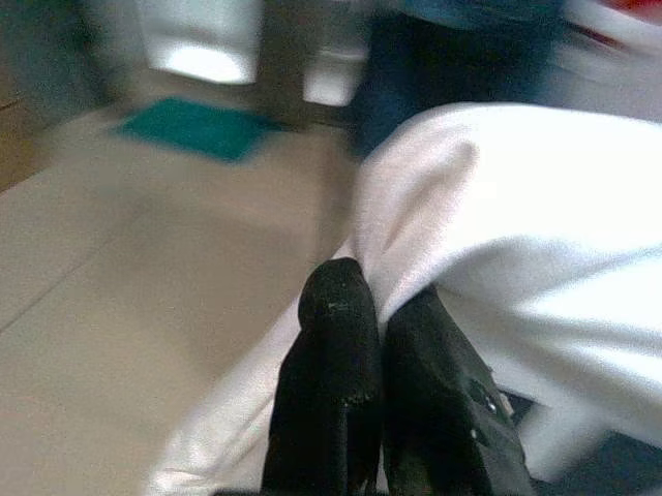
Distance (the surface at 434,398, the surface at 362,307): 18 millimetres
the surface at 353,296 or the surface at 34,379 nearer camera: the surface at 353,296
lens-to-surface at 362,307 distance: 70 millimetres
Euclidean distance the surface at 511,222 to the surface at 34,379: 980 millimetres
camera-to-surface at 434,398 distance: 59 millimetres
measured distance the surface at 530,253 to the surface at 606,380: 43 millimetres
